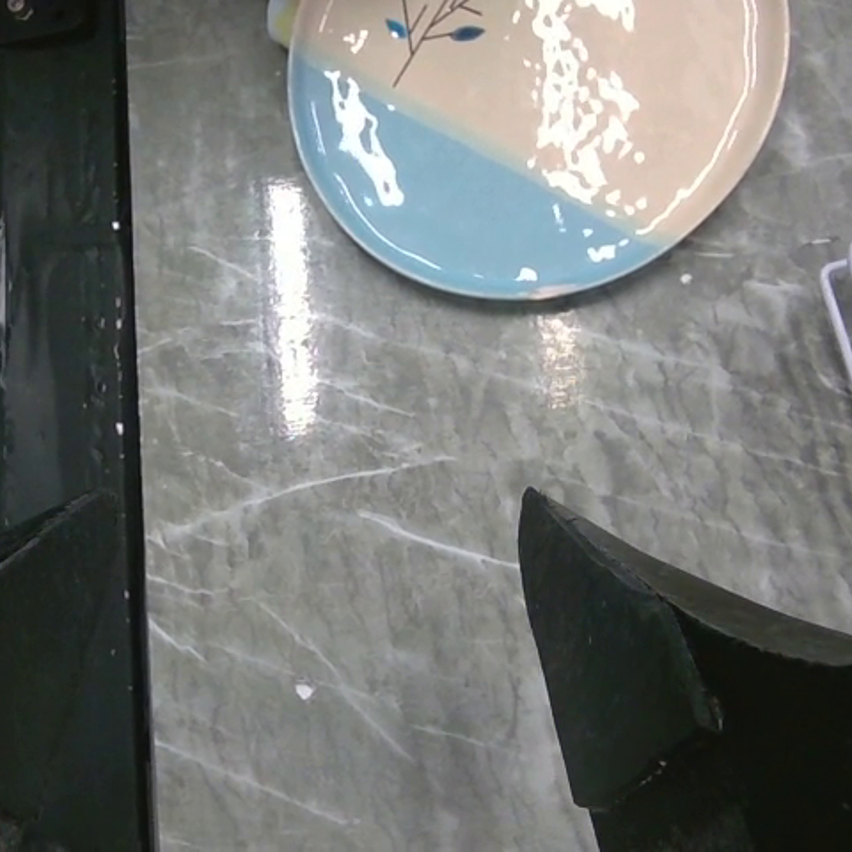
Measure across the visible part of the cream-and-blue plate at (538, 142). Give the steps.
Physical size ≈ 19.4 cm
Edge pixels: (297, 149), (758, 149)
Size in the image = 758 - 297 = 461 px
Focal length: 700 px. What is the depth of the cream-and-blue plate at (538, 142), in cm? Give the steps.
Distance = focal length × physical size / size in the image = 700 × 19.4 / 461 = 29.5 cm
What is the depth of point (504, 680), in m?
0.294
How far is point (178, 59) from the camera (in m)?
0.361
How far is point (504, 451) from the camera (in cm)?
30.5
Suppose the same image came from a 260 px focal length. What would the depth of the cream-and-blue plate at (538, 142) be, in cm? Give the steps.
Distance = focal length × physical size / size in the image = 260 × 19.4 / 461 = 10.9 cm
